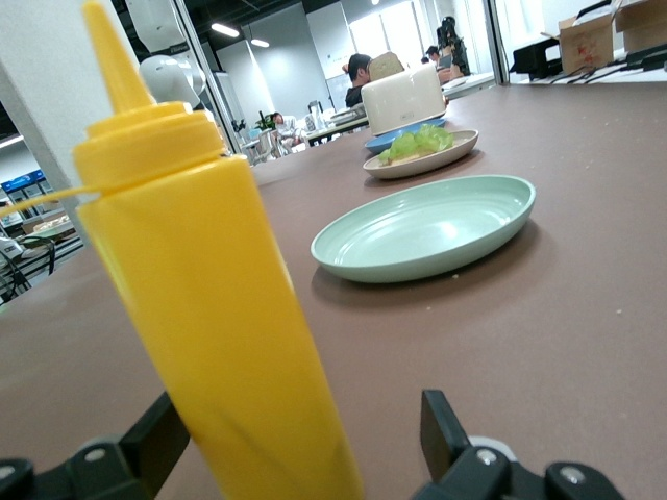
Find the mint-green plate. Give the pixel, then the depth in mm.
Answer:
(427,227), 377 mm

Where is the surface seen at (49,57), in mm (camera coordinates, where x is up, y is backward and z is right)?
(515, -1060, -760)

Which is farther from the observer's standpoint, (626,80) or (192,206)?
(626,80)

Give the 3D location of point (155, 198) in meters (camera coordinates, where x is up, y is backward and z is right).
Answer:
(0.012, -0.090, -0.040)

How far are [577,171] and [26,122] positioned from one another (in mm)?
1179

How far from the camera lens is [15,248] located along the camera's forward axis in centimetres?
146.4

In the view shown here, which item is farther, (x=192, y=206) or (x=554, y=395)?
(x=554, y=395)

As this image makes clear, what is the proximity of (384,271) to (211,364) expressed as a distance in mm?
191

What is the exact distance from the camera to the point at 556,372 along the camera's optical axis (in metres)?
0.177

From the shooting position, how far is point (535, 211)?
0.349m

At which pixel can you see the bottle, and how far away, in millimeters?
(208, 302), 100 millimeters

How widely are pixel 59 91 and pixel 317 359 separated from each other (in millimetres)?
1290

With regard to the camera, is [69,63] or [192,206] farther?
[69,63]

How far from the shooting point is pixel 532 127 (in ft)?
2.223

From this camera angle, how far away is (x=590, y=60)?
1.200 meters

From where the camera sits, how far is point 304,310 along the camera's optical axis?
1.031 feet

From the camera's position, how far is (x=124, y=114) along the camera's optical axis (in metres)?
0.090

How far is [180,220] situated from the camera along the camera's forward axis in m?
0.093

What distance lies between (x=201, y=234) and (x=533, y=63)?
65.58 inches
